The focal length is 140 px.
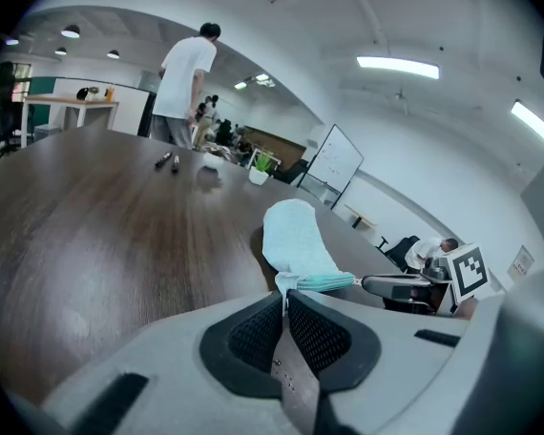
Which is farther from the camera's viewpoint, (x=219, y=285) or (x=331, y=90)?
(x=331, y=90)

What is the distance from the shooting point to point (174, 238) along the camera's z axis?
154mm

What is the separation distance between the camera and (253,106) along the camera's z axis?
534.9 cm

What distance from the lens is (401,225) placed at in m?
2.044

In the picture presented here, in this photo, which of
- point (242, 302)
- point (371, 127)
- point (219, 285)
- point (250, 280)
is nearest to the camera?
point (242, 302)

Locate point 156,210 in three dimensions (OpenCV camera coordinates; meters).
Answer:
(-0.161, -0.010, 0.173)

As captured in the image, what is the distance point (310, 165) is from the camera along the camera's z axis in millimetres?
2132

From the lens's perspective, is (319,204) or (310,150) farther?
(310,150)

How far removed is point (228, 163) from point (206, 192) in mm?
327

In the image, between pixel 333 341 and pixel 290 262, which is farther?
pixel 290 262

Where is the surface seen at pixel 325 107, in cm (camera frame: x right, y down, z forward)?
(123.1, -261.7, 278.4)

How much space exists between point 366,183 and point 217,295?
3239 millimetres

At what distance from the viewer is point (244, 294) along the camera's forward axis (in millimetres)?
139

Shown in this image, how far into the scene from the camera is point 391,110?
2.032 m

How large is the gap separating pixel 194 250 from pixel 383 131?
11.899 feet

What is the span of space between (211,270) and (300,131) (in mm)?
4744

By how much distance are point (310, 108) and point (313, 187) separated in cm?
181.6

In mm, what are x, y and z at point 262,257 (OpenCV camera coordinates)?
(-13, 57, 202)

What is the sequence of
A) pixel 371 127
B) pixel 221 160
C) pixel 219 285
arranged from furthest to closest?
pixel 371 127 → pixel 221 160 → pixel 219 285

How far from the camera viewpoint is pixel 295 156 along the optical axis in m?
4.070

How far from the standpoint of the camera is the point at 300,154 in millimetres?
3943

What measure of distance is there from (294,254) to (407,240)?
2.820 meters

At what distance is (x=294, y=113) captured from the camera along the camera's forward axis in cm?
416.6
